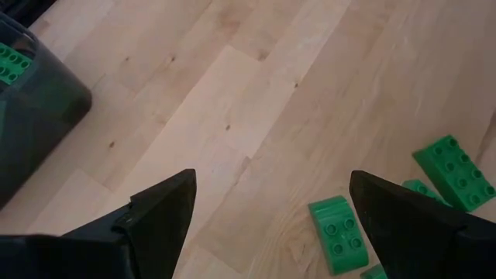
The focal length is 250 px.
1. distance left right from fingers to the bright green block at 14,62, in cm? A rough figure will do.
24 cm to the left
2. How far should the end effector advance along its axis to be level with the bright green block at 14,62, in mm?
162 mm
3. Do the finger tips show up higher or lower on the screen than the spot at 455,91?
lower
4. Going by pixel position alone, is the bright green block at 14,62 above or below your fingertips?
above
